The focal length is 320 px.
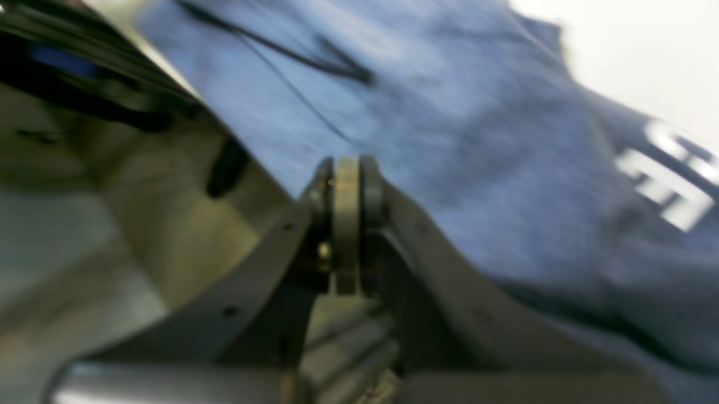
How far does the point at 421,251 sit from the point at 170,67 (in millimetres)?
393

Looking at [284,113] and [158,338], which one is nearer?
[158,338]

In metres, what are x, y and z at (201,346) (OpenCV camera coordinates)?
(-0.024, 0.022, 0.049)

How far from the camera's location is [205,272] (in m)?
1.227

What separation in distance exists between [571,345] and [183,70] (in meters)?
0.394

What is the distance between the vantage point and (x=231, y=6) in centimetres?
30.5

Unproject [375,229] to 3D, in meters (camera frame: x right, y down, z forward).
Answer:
(0.004, 0.007, 0.089)

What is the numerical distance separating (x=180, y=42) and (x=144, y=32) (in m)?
0.071

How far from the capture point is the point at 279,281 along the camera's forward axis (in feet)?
0.214

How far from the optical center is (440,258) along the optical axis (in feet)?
0.232

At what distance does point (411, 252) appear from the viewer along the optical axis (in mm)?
74

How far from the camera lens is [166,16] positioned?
353 mm

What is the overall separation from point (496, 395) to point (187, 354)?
0.138ft

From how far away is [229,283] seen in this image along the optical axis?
0.064 metres

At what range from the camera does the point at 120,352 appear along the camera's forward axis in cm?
4.7

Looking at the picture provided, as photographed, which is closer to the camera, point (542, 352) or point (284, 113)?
point (542, 352)

